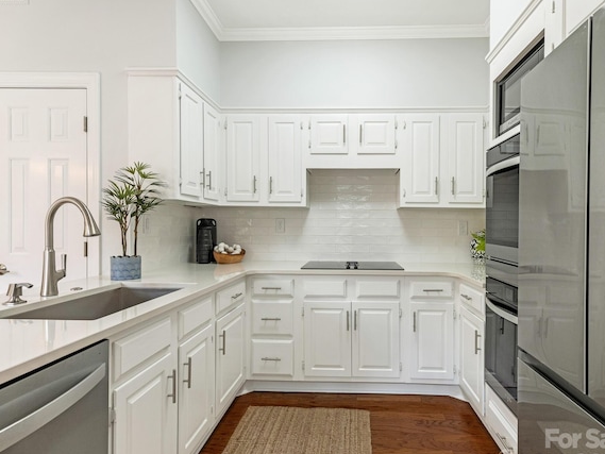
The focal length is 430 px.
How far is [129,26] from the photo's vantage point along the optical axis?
2723 mm

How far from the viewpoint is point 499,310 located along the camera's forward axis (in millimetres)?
1776

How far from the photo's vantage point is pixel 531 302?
1069mm

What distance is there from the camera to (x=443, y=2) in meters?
3.13

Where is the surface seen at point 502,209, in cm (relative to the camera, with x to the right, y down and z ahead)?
(81, -7, 172)

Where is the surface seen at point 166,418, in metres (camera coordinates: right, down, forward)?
(-0.57, 0.80, 1.81)

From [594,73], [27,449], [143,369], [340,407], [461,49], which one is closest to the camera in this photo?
[594,73]

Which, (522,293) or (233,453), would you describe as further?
(233,453)

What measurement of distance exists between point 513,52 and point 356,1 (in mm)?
1660

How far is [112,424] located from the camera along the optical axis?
1388 millimetres

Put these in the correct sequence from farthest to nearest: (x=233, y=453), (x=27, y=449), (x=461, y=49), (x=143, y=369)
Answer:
1. (x=461, y=49)
2. (x=233, y=453)
3. (x=143, y=369)
4. (x=27, y=449)

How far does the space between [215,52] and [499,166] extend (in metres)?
2.64

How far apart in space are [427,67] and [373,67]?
45 centimetres

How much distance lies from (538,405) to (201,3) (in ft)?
10.5

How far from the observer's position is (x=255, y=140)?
11.8 ft

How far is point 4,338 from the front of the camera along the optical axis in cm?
118

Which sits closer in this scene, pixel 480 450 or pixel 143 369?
pixel 143 369

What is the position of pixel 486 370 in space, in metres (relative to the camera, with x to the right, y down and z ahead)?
(0.86, 0.67, 1.98)

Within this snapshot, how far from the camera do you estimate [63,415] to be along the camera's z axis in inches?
44.2

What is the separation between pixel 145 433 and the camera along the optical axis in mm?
1607

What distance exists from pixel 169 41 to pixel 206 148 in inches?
31.0

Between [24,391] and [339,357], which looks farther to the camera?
[339,357]

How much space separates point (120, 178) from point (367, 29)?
228 cm
